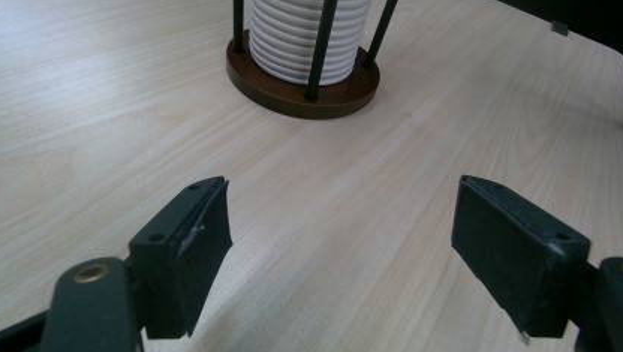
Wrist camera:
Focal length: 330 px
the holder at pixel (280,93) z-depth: 20 centimetres.
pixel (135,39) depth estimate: 22 centimetres.
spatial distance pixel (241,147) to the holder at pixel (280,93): 4 centimetres.
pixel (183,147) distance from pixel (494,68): 30 centimetres.
